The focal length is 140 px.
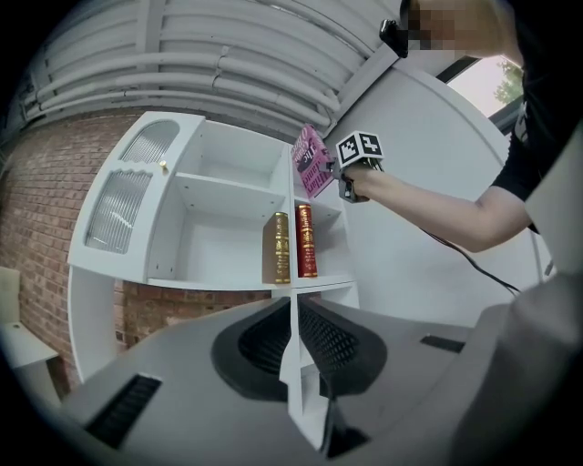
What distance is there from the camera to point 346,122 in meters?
1.093

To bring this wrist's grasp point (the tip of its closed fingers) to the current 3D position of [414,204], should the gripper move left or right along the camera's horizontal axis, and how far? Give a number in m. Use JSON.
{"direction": "right", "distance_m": 0.214}

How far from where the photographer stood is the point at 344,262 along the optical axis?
583 millimetres

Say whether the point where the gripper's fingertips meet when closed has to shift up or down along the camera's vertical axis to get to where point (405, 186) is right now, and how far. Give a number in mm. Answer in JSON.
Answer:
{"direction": "up", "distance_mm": 143}

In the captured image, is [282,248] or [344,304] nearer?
[282,248]

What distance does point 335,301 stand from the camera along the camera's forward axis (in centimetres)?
58.5

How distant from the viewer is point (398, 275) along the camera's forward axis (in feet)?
2.054

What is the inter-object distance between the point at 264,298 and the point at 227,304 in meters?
0.179

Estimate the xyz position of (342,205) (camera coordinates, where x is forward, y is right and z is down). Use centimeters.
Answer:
(64.6, 23.5, -12.9)

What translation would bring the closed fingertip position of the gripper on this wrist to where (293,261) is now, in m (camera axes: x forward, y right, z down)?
(0.322, -0.009, 0.043)

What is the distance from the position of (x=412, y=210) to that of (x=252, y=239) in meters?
0.594

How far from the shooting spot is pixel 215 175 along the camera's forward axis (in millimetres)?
638

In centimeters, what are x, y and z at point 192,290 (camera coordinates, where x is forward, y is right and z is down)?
(49.4, -44.1, 25.9)

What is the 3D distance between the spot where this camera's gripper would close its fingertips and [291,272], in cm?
31.5

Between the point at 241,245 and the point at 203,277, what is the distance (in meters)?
0.212

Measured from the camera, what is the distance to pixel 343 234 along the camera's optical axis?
0.607 meters

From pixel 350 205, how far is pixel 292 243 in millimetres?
750

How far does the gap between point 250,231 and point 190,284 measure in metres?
0.379

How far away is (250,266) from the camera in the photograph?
1.931 feet

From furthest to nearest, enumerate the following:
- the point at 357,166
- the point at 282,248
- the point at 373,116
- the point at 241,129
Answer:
1. the point at 373,116
2. the point at 241,129
3. the point at 282,248
4. the point at 357,166

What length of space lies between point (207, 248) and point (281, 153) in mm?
572

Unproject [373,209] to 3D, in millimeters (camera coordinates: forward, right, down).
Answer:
(820, 521, -142)

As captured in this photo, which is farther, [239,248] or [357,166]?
[239,248]

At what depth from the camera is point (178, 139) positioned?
34.3cm

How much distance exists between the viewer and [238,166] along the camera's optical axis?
0.705 m

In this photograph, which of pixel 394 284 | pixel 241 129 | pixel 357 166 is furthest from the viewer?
pixel 394 284

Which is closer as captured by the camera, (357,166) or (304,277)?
(357,166)
